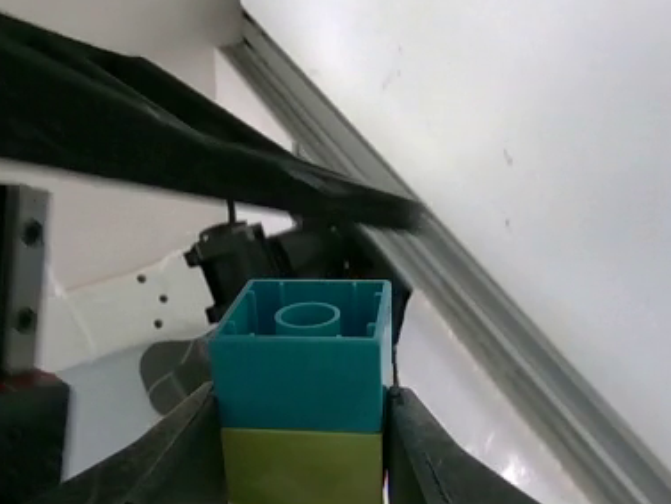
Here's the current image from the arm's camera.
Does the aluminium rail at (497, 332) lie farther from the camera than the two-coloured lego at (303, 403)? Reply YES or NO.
YES
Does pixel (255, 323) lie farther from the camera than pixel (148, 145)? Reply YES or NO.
YES
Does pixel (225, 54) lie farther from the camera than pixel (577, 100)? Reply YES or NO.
YES
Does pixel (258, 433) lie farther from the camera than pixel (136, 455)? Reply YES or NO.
YES
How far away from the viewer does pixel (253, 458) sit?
13cm
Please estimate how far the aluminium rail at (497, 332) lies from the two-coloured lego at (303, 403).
36cm
